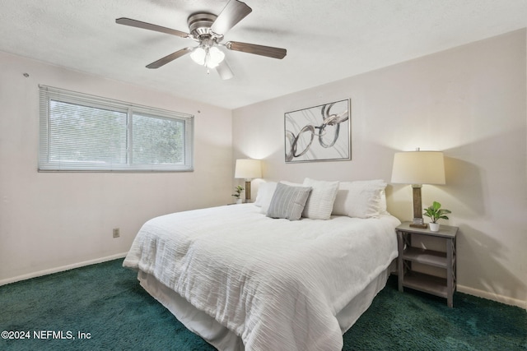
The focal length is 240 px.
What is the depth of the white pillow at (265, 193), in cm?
302.3
